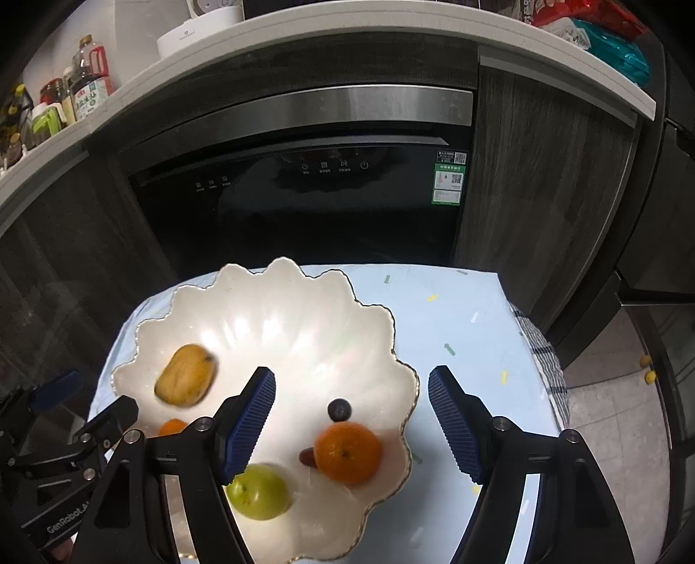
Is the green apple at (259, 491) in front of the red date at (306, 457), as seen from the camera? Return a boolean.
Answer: true
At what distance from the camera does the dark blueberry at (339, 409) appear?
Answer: 0.214 metres
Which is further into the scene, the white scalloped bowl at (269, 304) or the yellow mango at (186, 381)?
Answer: the white scalloped bowl
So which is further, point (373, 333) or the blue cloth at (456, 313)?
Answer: the blue cloth at (456, 313)
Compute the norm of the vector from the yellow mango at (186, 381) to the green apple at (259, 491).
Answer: 0.130 metres
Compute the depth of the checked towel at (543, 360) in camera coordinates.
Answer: 0.235 metres
